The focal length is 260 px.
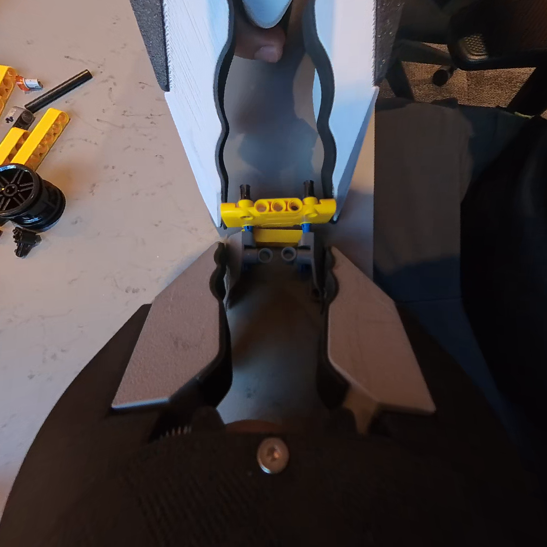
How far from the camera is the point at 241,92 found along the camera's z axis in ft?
0.594

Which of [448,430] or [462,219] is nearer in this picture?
[448,430]

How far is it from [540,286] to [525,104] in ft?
1.101

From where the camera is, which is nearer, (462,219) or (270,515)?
(270,515)

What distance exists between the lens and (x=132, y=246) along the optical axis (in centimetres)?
15.4

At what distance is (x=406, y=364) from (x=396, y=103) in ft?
1.107

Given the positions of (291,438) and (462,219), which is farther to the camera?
(462,219)

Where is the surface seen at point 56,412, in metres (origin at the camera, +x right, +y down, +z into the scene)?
(-0.050, 0.032, 0.061)

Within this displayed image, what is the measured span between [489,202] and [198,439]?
0.289 metres

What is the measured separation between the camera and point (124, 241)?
0.154 metres

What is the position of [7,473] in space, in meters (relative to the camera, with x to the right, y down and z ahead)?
(-0.127, 0.095, 0.125)

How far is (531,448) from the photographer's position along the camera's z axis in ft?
0.673

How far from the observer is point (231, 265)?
0.136m

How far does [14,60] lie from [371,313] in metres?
0.286

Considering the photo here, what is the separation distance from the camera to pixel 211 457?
49mm

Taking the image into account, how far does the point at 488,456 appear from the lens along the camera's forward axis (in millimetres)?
53

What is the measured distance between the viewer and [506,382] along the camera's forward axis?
0.706 ft

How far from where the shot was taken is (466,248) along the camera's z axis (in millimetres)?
247

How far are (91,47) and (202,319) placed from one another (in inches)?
9.06

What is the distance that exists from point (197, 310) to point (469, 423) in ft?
0.262

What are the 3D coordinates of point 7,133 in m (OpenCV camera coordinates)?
(-0.164, -0.086, 0.161)
